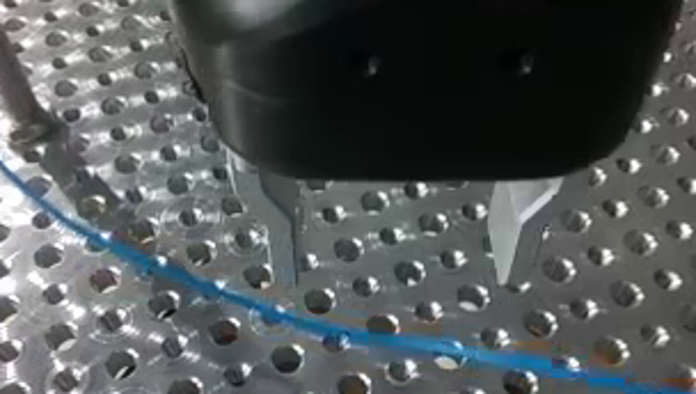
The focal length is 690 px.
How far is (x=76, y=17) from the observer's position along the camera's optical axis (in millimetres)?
278

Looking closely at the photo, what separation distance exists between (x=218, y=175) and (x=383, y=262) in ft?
0.207

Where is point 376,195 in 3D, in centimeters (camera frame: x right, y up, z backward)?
(0.9, 0.0, -22.4)

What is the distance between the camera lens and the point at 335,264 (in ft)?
0.682

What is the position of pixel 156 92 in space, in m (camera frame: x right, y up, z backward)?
(-0.069, 0.037, -0.253)

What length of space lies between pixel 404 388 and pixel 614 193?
0.319ft

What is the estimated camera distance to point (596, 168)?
23.2 cm

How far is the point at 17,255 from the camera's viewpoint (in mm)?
210

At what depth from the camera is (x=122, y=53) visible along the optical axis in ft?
0.869

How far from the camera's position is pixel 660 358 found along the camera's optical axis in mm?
190

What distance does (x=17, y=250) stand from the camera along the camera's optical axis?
210mm

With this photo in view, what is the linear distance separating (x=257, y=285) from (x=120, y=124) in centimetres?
8.2

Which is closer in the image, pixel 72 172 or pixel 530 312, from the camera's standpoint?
pixel 530 312

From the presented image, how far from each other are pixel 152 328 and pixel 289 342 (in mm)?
39

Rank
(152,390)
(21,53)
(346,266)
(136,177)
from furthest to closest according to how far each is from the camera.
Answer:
(21,53)
(136,177)
(346,266)
(152,390)

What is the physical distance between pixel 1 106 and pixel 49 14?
66mm

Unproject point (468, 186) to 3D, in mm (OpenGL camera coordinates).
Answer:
(39, 3, -227)

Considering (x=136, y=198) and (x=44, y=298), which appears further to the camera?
(x=136, y=198)

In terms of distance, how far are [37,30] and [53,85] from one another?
33 millimetres

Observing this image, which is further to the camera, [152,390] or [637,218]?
[637,218]

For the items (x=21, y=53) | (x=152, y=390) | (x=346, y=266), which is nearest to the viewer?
(x=152, y=390)

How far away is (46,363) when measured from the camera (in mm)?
188

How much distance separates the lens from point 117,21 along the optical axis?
276 millimetres
